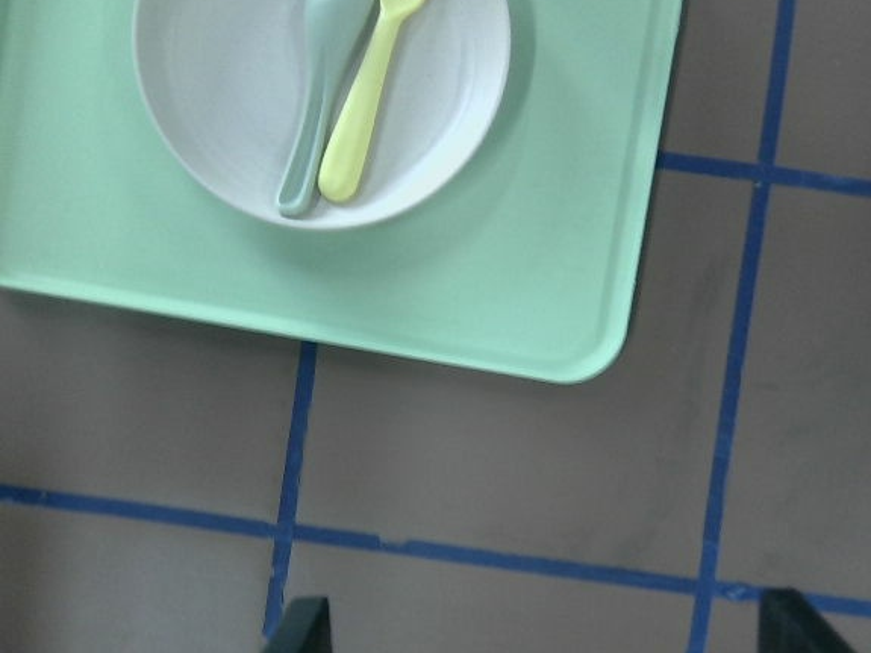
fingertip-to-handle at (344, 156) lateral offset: Left: 9.3 centimeters
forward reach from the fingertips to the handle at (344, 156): 24.1 centimeters
